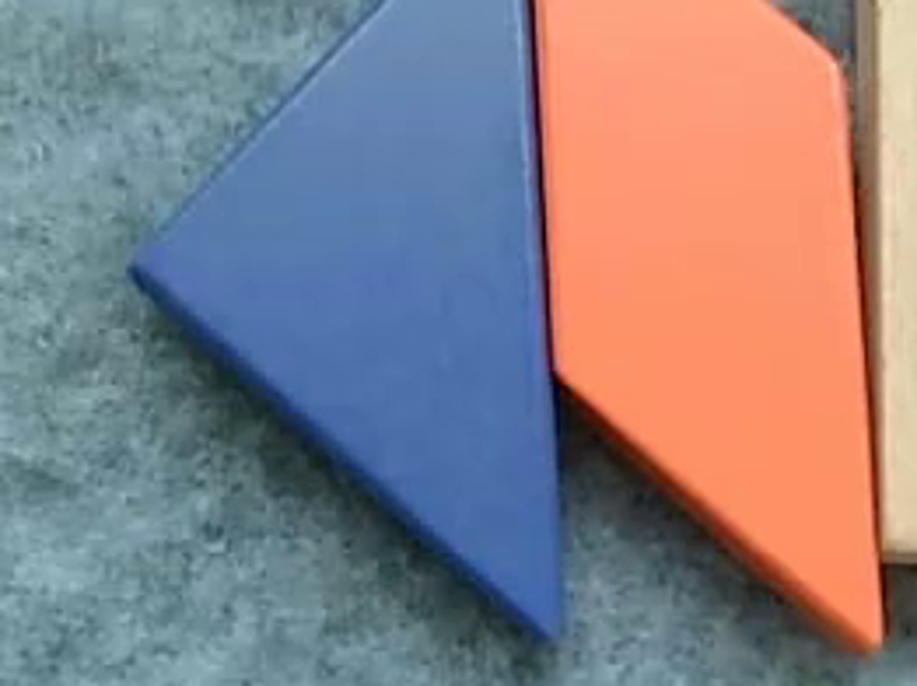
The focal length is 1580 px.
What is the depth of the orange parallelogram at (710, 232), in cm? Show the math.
Actual span ≈ 2.5 cm
Opposite edges: (546, 244), (853, 222)
Span in pixels = √((853 - 546)² + (244 - 222)²) = 308 px
Distance from the camera = focal length × actual span / span in pixels = 1580 × 2.5 / 308 = 12.8 cm
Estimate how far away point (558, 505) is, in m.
0.126
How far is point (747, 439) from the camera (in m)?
0.126
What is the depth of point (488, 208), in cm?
12.8
